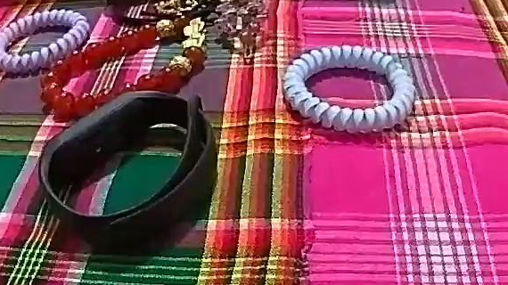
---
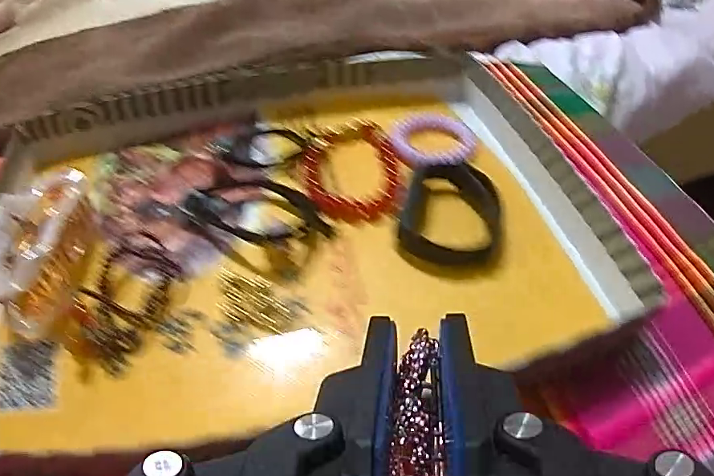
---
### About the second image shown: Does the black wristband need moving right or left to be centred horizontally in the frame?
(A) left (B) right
(A) left

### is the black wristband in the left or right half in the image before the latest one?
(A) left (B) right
(A) left

